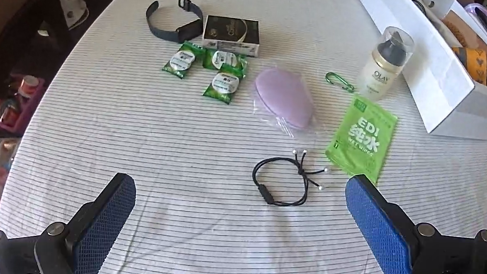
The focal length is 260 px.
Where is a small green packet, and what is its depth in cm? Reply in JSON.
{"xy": [358, 148], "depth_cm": 26.6}
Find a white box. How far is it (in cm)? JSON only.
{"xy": [454, 105], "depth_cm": 23.5}
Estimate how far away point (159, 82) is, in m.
0.293
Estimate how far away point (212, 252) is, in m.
0.186
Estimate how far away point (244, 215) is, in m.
0.211
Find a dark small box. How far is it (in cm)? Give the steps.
Pixel: (238, 36)
Edge pixels: (203, 31), (259, 39)
Size in pixels = √((259 - 203)² + (39 - 31)²) = 57 px
Real size ≈ 7.3 cm
Distance = focal length × real size / size in pixels = 260 × 7.3 / 57 = 33.3 cm
